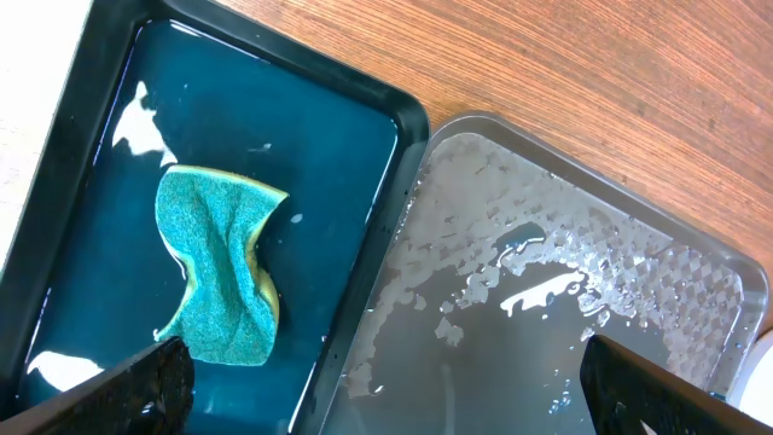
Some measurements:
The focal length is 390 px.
### In gripper-forward terms, how far away is the green-and-yellow sponge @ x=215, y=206 from the tips? Reply in plain English.
Only counting the approach direction, the green-and-yellow sponge is forward of the fingertip plane by 13.0 cm.

### how far is the green-and-yellow sponge off the gripper centerline, left or right? Reply in plain English.
Laterally, the green-and-yellow sponge lies away from the gripper tips by 9.6 cm left.

